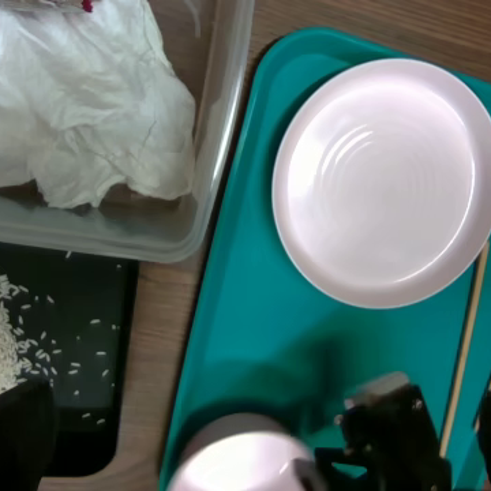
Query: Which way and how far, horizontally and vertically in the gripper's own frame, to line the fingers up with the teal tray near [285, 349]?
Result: The gripper should go 13 millimeters right and 165 millimeters down.
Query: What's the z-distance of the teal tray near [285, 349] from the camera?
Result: It's about 366 millimeters away.
